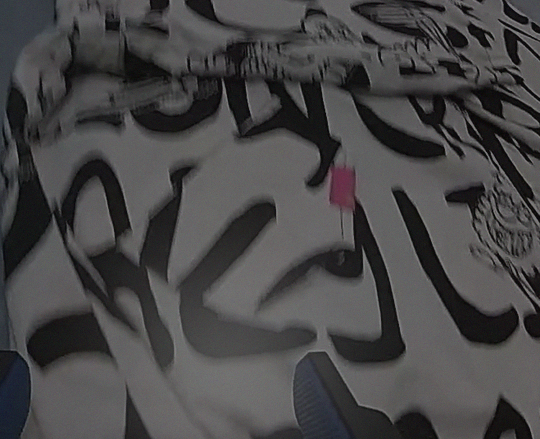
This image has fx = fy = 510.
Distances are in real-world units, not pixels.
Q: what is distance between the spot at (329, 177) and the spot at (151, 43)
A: 12.4 cm
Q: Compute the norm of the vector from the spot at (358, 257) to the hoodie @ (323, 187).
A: 4.4 cm
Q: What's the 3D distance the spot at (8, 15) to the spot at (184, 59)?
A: 13.0 cm
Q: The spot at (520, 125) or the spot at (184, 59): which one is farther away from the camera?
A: The spot at (520, 125)
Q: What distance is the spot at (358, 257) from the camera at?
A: 23.4 cm
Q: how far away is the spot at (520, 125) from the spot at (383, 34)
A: 13.3 cm
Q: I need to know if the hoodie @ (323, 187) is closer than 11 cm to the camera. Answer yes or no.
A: No
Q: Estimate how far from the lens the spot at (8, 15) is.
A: 28.2 cm
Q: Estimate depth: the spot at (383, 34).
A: 37.5 cm
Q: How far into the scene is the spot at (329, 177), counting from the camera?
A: 26.5 cm
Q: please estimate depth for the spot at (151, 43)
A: 26.8 cm
